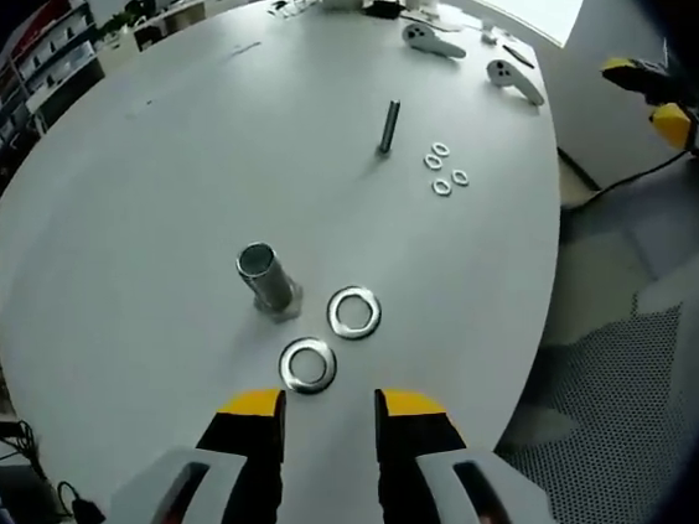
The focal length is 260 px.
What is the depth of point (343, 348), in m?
0.16
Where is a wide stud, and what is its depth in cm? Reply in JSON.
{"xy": [267, 278], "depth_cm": 11.3}
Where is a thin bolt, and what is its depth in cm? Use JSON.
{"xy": [389, 126], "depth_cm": 19.0}
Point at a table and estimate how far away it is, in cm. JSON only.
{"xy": [134, 221], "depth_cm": 19.7}
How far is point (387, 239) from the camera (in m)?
0.19
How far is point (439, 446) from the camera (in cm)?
5.9
